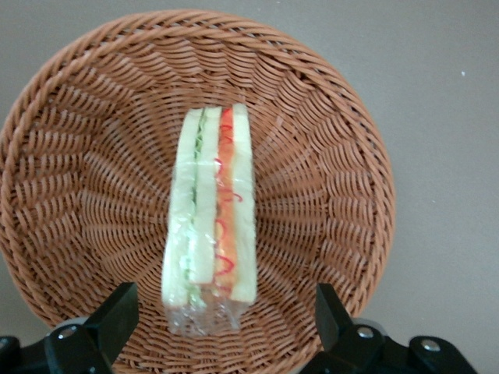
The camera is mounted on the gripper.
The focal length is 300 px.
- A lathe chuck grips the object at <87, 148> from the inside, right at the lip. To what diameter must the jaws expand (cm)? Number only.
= 26.3
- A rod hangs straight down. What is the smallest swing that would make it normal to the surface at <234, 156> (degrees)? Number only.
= 49
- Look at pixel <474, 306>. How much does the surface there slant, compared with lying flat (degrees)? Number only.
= 0
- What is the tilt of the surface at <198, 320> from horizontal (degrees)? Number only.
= 15
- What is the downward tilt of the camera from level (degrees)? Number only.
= 78
